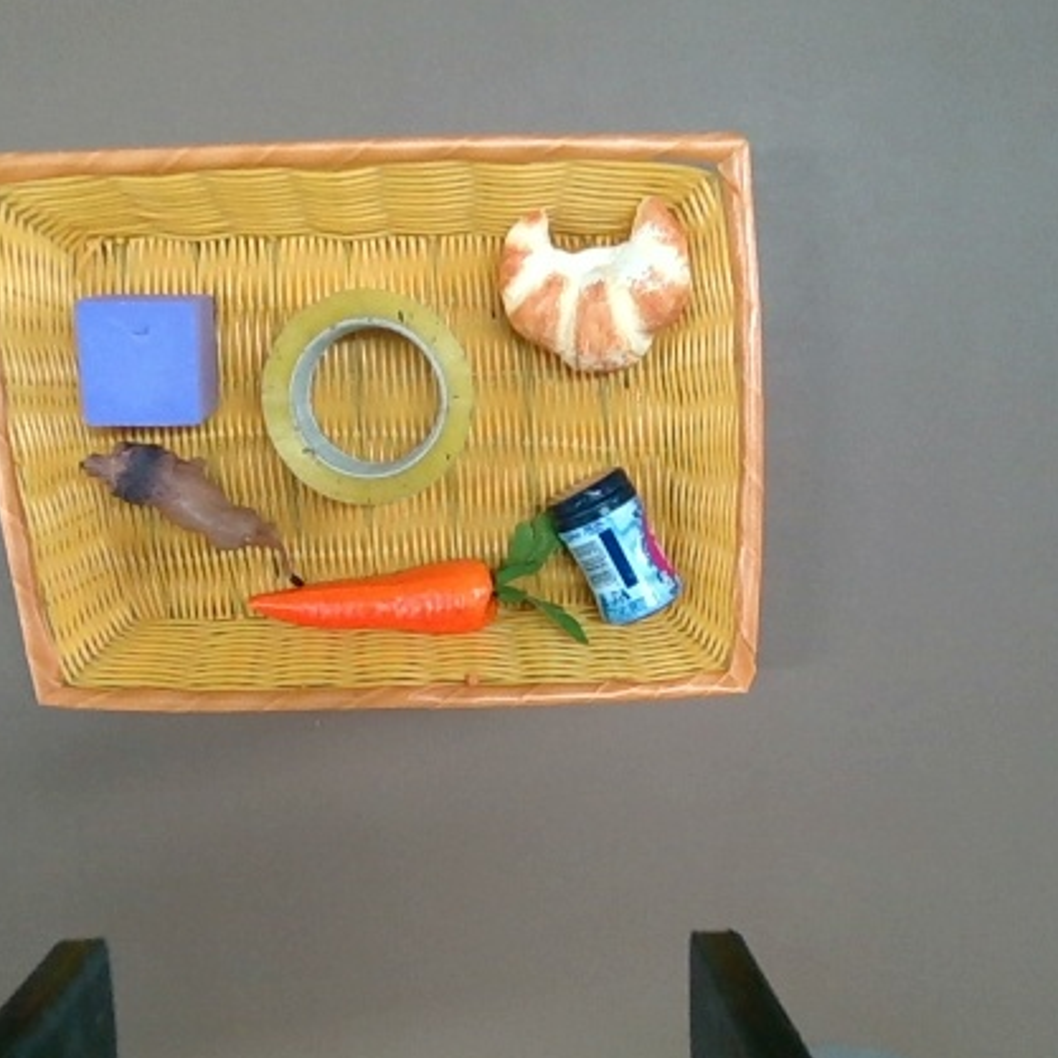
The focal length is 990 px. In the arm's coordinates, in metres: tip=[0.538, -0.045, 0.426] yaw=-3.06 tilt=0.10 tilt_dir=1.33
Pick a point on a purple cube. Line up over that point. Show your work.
Purple cube: at (145, 348)
Spot straight below the gripper: (466, 543)
Offset right in the picture ≈ -0.157 m
Offset up in the picture ≈ 0.112 m
Picture right, in the arm's axes = (cos(yaw), sin(yaw)) = (cos(-3.06), sin(-3.06)) = (-0.997, -0.082)
Picture up, in the arm's axes = (-sin(yaw), cos(yaw)) = (0.082, -0.997)
Move = offset right × picture right + offset up × picture up = -0.157 × (-0.997, -0.082) + 0.112 × (0.082, -0.997) = (0.166, -0.099) m
New position = tip + move = (0.538, -0.045) + (0.166, -0.099) = (0.704, -0.144) m
Distance to move = √(0.166² + (-0.099)²) = 0.193 m
Lined up already (within 0.02 m)? 0.193 ≥ 0.02, so no
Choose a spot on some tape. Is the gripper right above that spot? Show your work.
Tape: at (353, 480)
Spot straight below the gripper: (466, 543)
Offset right in the picture ≈ -0.058 m
Offset up in the picture ≈ 0.043 m
Picture right, in the arm's axes = (cos(yaw), sin(yaw)) = (cos(-3.06), sin(-3.06)) = (-0.997, -0.082)
Picture up, in the arm's axes = (-sin(yaw), cos(yaw)) = (0.082, -0.997)
Move = offset right × picture right + offset up × picture up = -0.058 × (-0.997, -0.082) + 0.043 × (0.082, -0.997) = (0.061, -0.038) m
New position = tip + move = (0.538, -0.045) + (0.061, -0.038) = (0.599, -0.083) m
Distance to move = √(0.061² + (-0.038)²) = 0.072 m
Lined up (within 0.02 m)? 0.072 ≥ 0.02, so no
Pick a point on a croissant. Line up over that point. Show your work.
Croissant: at (597, 303)
Spot straight below the gripper: (466, 543)
Offset right in the picture ≈ 0.070 m
Offset up in the picture ≈ 0.133 m
Picture right, in the arm's axes = (cos(yaw), sin(yaw)) = (cos(-3.06), sin(-3.06)) = (-0.997, -0.082)
Picture up, in the arm's axes = (-sin(yaw), cos(yaw)) = (0.082, -0.997)
Move = offset right × picture right + offset up × picture up = 0.070 × (-0.997, -0.082) + 0.133 × (0.082, -0.997) = (-0.059, -0.138) m
New position = tip + move = (0.538, -0.045) + (-0.059, -0.138) = (0.479, -0.183) m
Distance to move = √((-0.059)² + (-0.138)²) = 0.150 m
Lined up already (within 0.02 m)? 0.150 ≥ 0.02, so no
